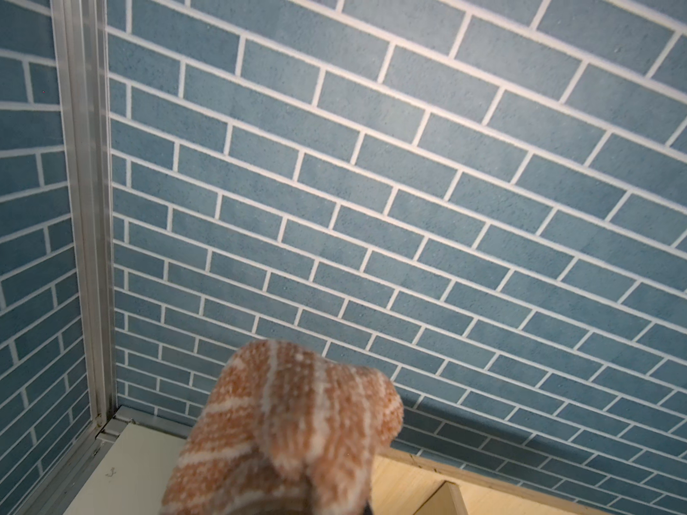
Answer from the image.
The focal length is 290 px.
Of the spot at pixel column 485, row 36 and the spot at pixel column 606, row 488, is the latter farther from the camera?
(A) Yes
(B) No
=> A
Give me the range from the camera to the spot at pixel column 417, row 74.
(A) 13 inches
(B) 23 inches
=> A
How far away does the spot at pixel column 558, row 475 sit from the point where this was shot?
(A) 22 inches
(B) 68 inches
(C) 39 inches
(D) 118 inches
=> A
Between the spot at pixel column 264, row 57 and the spot at pixel column 553, row 462, which is at greater depth?
(A) the spot at pixel column 553, row 462
(B) the spot at pixel column 264, row 57
=> A
From where this photo was taken, how far away is the spot at pixel column 154, row 29?
(A) 6 inches
(B) 3 inches
(C) 12 inches
=> C
If you measured straight from the spot at pixel column 485, row 36 to the spot at pixel column 417, row 74 with a ruler, what would you get?
(A) 3 inches
(B) 5 inches
=> A
Tell me how far it is between the spot at pixel column 606, row 488 and the spot at pixel column 264, row 57.
(A) 35 inches
(B) 67 inches
(C) 19 inches
=> A
